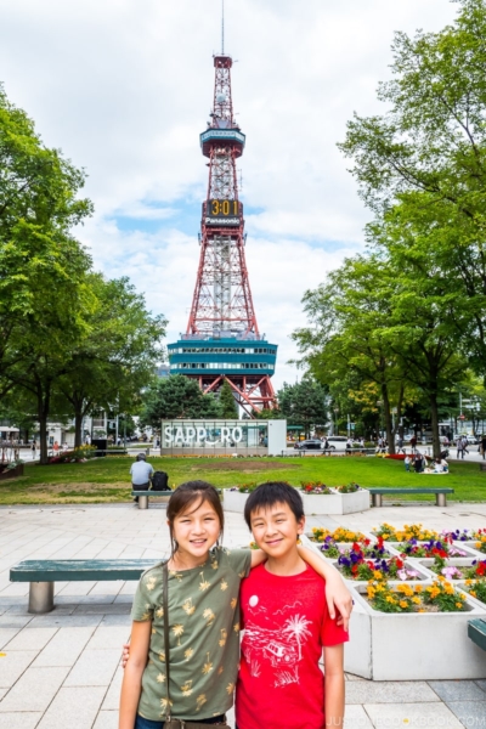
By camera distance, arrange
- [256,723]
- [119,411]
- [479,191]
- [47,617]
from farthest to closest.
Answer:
[119,411], [479,191], [47,617], [256,723]

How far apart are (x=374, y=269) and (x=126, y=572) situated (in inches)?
943

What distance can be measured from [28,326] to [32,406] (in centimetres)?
2313

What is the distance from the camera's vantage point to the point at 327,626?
7.18 feet

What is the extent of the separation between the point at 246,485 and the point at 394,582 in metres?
8.43

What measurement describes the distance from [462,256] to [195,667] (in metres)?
22.0

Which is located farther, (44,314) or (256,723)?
(44,314)

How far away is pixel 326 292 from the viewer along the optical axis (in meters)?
33.0

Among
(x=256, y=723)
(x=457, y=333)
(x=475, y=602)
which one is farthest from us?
(x=457, y=333)

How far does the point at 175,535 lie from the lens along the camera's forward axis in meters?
2.34

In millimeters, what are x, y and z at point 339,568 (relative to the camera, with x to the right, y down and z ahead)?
(995, 2096, 5766)

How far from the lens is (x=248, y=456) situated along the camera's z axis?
35875 mm

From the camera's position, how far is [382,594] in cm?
461

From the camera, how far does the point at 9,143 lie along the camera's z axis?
1545 centimetres

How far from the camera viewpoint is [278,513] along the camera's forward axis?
230 centimetres

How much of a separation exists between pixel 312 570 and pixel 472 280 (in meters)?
22.4

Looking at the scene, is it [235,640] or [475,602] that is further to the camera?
[475,602]

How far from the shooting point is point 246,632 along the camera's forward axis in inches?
88.7

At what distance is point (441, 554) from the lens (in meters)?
5.94

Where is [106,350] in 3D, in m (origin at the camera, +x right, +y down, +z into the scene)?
(-6.64, -0.68, 27.20)

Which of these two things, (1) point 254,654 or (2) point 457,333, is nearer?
(1) point 254,654

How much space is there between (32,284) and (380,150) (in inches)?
445

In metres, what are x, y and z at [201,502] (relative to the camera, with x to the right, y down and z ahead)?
(-0.18, 0.58, 2.34)
